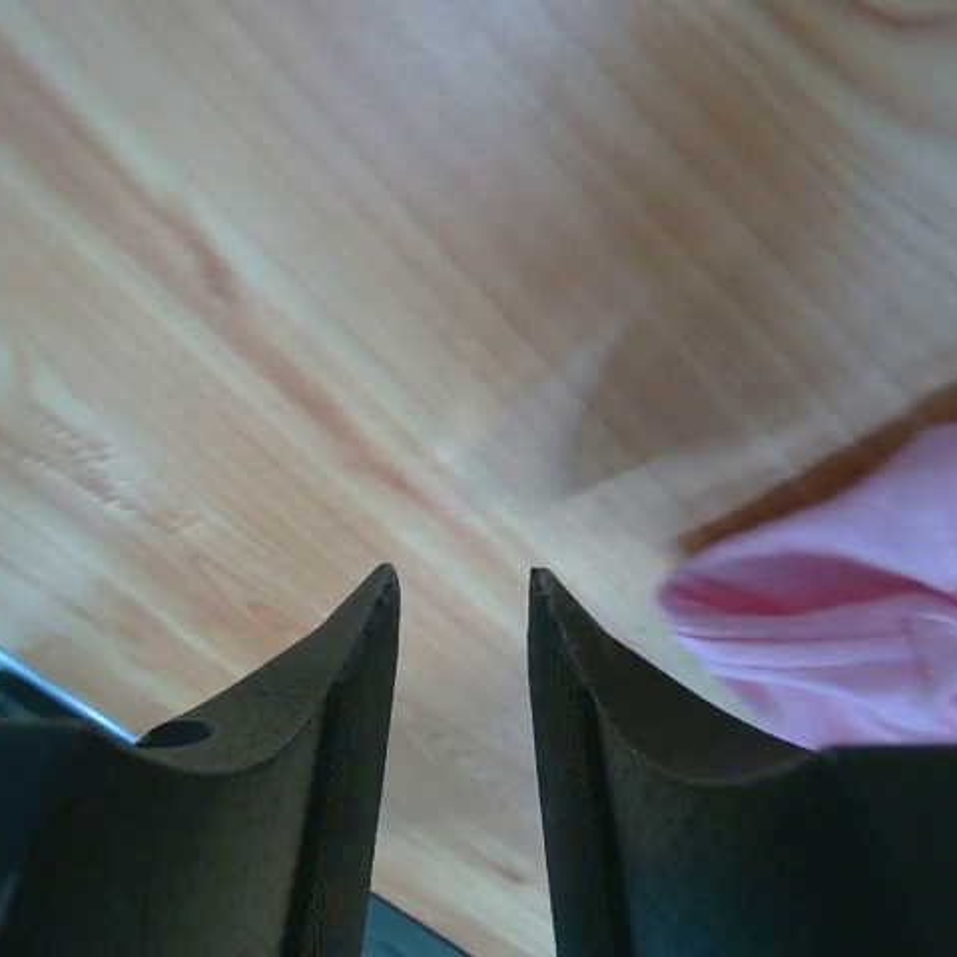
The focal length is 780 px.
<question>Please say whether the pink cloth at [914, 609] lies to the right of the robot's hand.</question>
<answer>Yes</answer>
